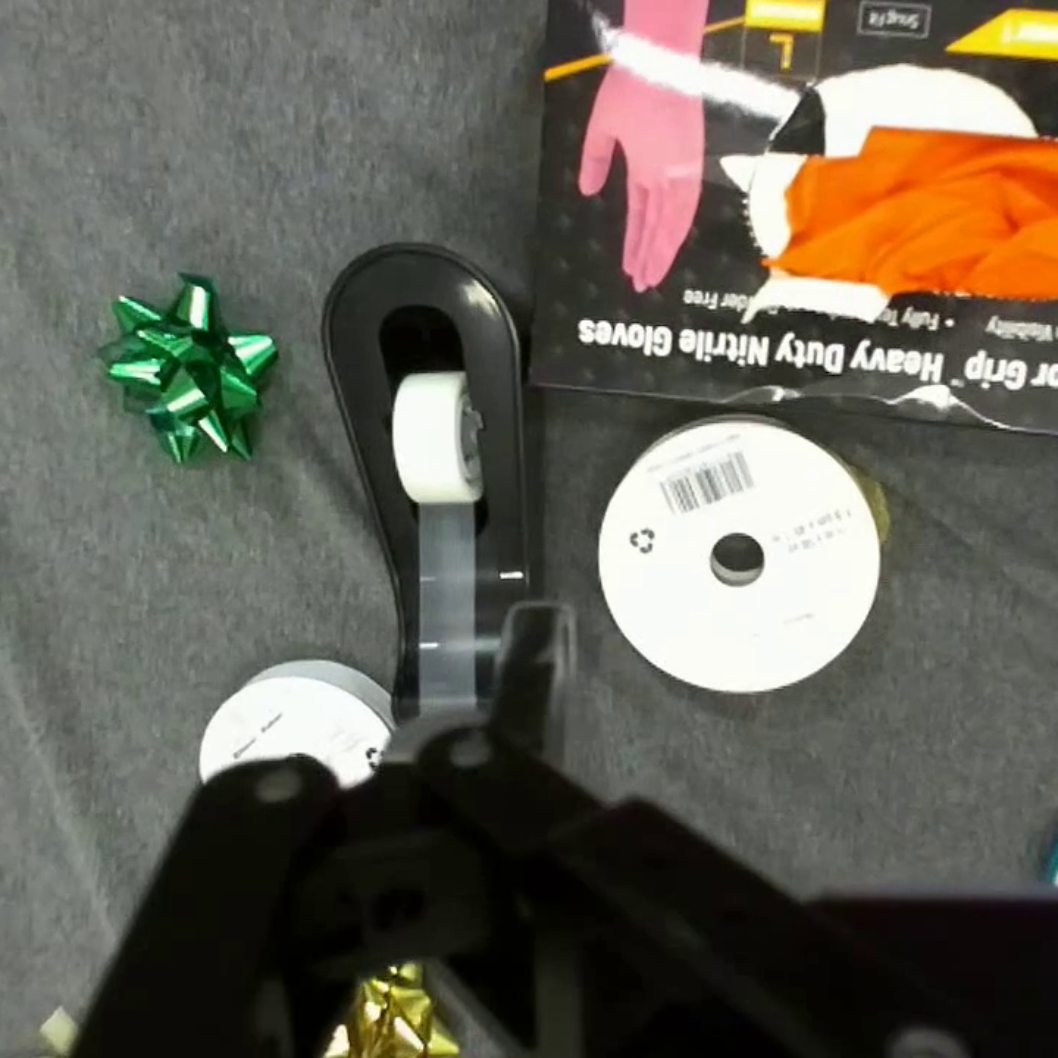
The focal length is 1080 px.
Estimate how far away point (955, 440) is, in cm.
39.0
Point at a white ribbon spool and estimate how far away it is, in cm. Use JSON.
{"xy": [739, 619], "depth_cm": 39.2}
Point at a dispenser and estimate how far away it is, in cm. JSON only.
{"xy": [504, 478], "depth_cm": 35.3}
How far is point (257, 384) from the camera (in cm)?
40.3
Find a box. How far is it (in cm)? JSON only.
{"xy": [974, 354], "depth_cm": 32.3}
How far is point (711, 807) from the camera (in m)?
0.43
